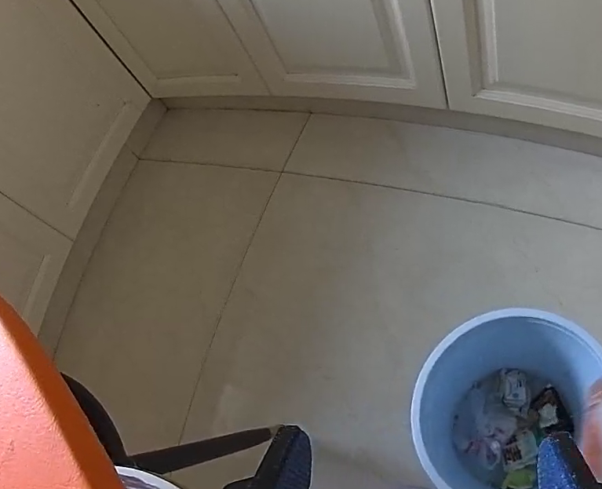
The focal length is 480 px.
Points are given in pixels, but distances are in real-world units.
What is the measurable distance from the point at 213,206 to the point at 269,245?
0.19 m

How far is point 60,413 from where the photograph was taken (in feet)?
0.43

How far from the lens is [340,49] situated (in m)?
0.83

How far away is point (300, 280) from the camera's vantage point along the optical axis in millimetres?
902

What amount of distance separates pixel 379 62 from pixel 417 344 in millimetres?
498

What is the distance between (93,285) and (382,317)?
72.0 cm

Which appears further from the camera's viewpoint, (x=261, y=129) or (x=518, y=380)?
(x=261, y=129)

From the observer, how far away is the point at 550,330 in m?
0.50

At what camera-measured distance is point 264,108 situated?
3.717 ft

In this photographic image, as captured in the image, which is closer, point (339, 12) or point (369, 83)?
point (339, 12)

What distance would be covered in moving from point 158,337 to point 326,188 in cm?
45.5

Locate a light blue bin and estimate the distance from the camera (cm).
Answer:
(503, 352), 60.1 cm

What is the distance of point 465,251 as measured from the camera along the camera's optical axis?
806 mm

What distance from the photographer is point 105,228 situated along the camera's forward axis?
3.875 feet

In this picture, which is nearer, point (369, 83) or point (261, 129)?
point (369, 83)

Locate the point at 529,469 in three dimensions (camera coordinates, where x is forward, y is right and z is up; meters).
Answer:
(0.581, 0.316, -0.320)

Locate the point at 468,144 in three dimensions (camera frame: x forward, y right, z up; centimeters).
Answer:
(89.5, 31.7, 20.3)

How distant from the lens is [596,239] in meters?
0.73
